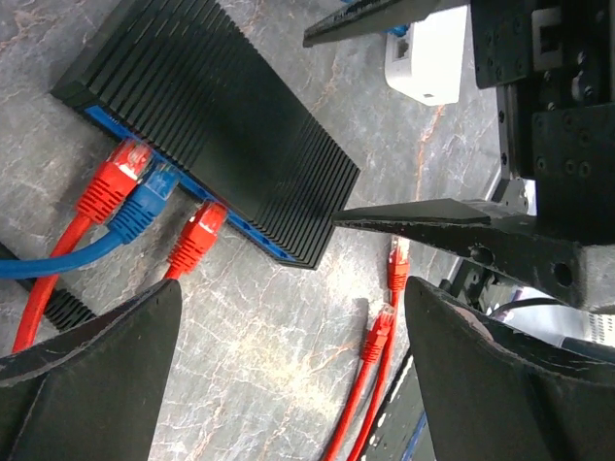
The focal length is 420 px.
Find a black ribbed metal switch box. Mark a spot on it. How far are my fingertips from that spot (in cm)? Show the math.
Where the fingertips would meet: pixel (290, 286), depth ≈ 14.9 cm
Black ribbed metal switch box: pixel (170, 80), depth ≈ 16.0 cm
Forward = object depth - fingertip depth = 16.0 - 14.9 = 1.1 cm
Right of the fingertips ≈ -4.6 cm
Down from the fingertips ≈ -7.8 cm
Total distance = sqrt(forward^2 + right^2 + down^2) = sqrt(1.1^2 + (-4.6)^2 + (-7.8)^2) = 9.1 cm
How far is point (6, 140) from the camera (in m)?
0.146
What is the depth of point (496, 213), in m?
0.173
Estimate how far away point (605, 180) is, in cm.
12.5
